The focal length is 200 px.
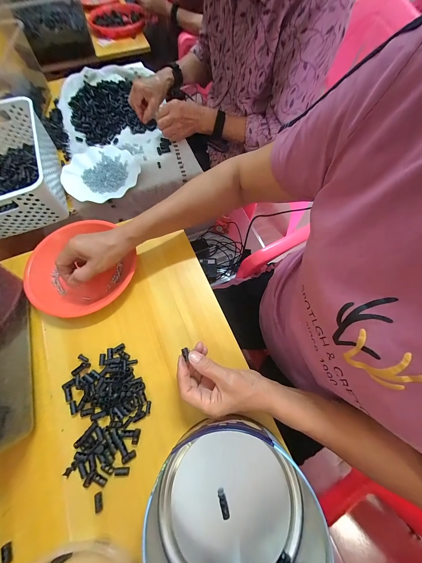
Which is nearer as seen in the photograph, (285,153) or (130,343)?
(285,153)

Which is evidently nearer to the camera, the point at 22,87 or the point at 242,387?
the point at 242,387

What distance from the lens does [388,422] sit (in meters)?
0.19

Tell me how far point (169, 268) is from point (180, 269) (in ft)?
0.07

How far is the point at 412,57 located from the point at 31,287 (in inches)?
20.58

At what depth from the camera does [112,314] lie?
0.37 metres

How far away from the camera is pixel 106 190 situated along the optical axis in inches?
20.27

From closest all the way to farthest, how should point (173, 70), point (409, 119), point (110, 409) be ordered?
1. point (409, 119)
2. point (110, 409)
3. point (173, 70)

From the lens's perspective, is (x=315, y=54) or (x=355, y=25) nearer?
(x=315, y=54)

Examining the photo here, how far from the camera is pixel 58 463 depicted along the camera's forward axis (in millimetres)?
288

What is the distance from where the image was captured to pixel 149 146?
580 mm

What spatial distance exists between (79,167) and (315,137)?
0.57 meters

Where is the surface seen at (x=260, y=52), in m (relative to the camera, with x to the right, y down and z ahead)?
(0.108, -0.497, 0.443)

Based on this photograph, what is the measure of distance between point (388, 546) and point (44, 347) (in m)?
1.18

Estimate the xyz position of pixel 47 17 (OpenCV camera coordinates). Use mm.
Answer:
(-654, -1060, 820)

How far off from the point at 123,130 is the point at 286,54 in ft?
1.48

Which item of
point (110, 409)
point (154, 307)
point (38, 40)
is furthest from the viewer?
point (38, 40)

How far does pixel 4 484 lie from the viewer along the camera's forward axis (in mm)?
285

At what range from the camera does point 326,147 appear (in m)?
0.21

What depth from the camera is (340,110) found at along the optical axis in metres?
0.19

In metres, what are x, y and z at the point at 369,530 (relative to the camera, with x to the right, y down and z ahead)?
(0.540, 0.847, 0.696)

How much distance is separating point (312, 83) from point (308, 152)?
1.166ft

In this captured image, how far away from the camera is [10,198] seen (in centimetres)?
39.2
